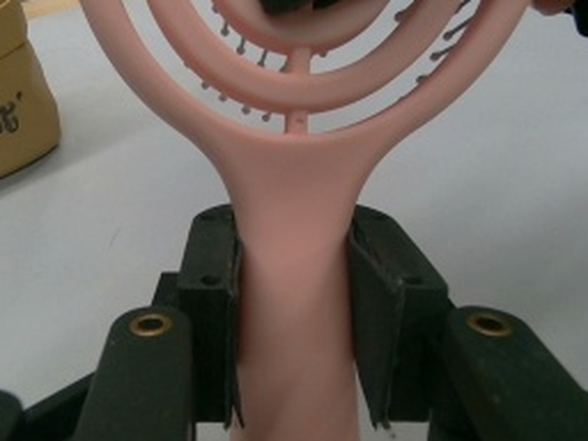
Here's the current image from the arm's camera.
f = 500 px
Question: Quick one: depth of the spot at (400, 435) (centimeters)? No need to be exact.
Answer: 16 centimetres

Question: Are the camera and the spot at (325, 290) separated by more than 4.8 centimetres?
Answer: yes

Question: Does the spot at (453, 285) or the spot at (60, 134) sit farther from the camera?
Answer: the spot at (60, 134)

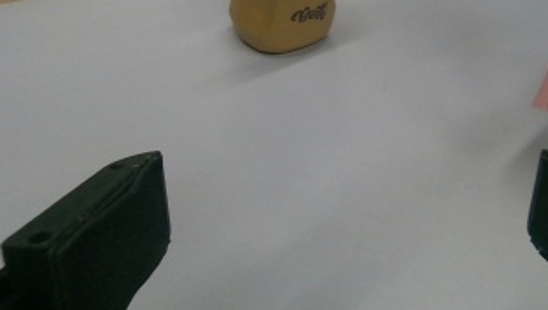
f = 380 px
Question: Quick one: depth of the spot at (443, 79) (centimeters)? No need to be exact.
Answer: 29 centimetres

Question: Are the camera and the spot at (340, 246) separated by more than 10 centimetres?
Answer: yes

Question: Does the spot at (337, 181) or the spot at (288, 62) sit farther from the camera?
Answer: the spot at (288, 62)

